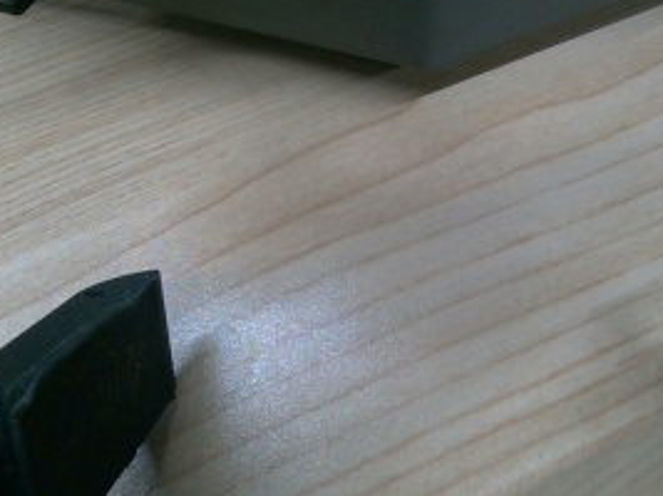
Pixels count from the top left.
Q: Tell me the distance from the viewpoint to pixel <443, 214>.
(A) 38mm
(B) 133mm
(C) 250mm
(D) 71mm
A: B
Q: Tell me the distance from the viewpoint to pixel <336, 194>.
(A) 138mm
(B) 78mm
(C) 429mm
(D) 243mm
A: A
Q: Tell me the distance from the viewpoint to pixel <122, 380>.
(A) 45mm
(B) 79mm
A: B
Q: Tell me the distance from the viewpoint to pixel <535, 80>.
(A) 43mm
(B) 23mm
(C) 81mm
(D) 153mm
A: D
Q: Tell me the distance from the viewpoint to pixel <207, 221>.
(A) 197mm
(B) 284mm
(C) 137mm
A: C
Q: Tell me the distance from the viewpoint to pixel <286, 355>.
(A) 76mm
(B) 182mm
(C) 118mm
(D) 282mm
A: C
